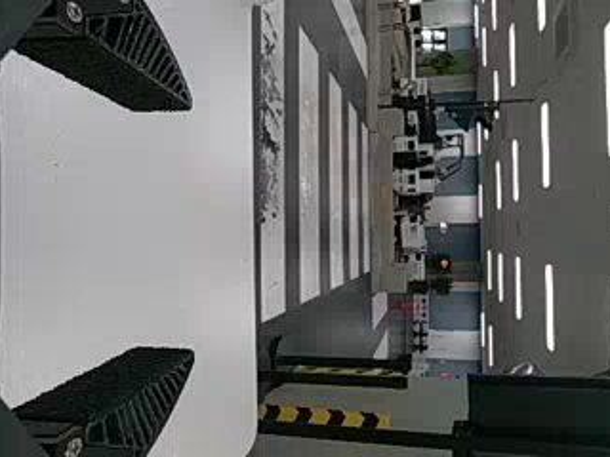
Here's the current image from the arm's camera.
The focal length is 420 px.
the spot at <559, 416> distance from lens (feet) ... 4.4
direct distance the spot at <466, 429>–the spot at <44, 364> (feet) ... 4.8
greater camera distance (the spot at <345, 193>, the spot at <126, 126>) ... spot at <345, 193>
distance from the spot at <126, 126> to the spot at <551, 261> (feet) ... 21.2
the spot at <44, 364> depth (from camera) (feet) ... 1.2
